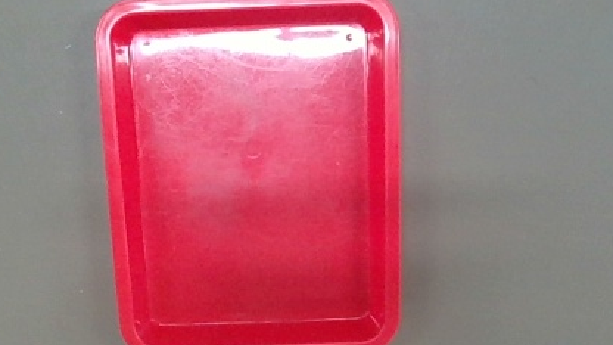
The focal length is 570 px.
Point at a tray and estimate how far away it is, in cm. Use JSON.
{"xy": [249, 173], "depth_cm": 54.0}
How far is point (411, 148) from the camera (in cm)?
53.6
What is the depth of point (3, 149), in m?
0.541
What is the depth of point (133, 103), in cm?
52.9
